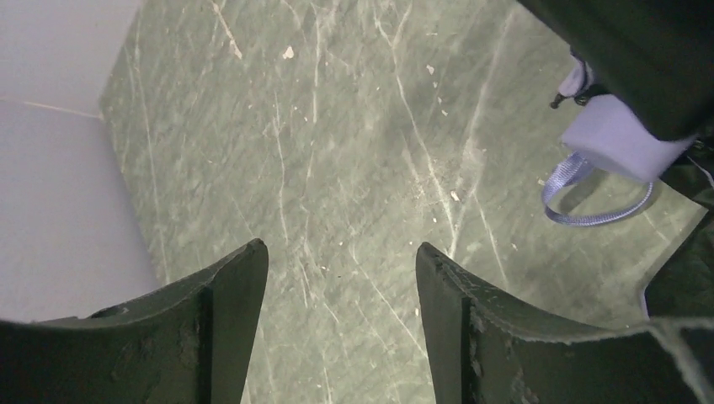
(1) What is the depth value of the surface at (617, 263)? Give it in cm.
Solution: Looks like 17.5 cm.
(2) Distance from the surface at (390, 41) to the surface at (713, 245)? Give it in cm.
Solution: roughly 20.5 cm
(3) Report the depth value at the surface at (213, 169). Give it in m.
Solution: 0.374 m.
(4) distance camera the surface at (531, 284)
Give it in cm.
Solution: Around 19.8 cm.
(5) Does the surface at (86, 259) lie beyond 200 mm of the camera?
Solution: Yes.
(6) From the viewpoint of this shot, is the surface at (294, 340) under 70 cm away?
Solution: Yes.
